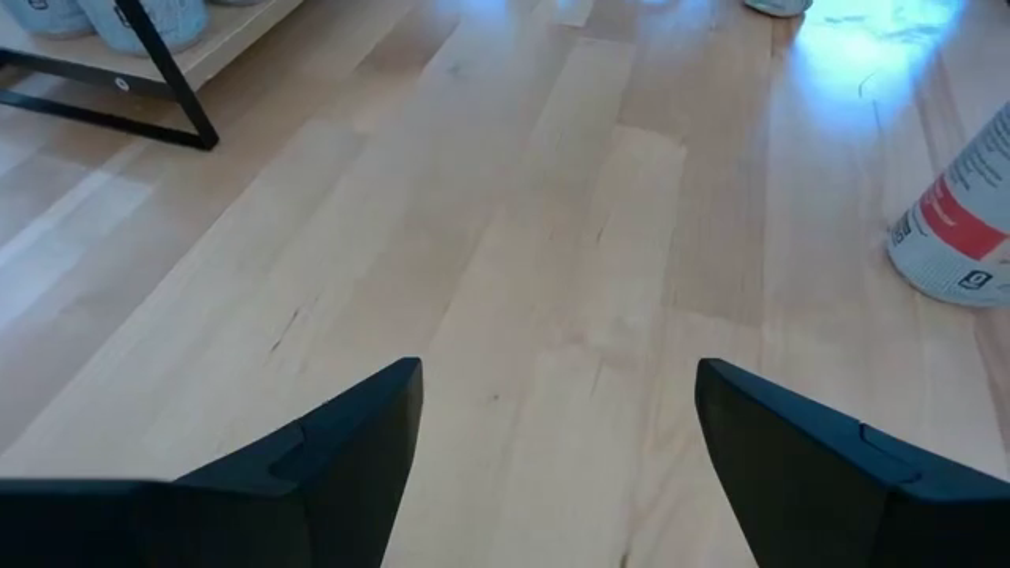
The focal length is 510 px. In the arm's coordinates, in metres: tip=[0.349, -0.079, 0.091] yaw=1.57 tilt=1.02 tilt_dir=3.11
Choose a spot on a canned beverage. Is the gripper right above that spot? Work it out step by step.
Canned beverage: at (949, 243)
Going straight down, the gripper lands at: (528, 508)
Gap right in the picture ~ 0.185 m
Gap up in the picture ~ 0.099 m
Picture right, in the arm's axes = (cos(yaw), sin(yaw)) = (cos(1.57), sin(1.57)) = (0.001, 1.000)
Picture up, in the arm's axes = (-sin(yaw), cos(yaw)) = (-1.000, 0.001)
Move = gap right * picture right + gap up * picture up = 0.185 * (0.001, 1.000) + 0.099 * (-1.000, 0.001) = (-0.099, 0.185) m
New position = tip + move = (0.349, -0.079) + (-0.099, 0.185) = (0.250, 0.106) m
Distance to move = sqrt((-0.099)**2 + 0.185**2) = 0.210 m
Lined up (within 0.02 m)? 0.210 >= 0.02, so no
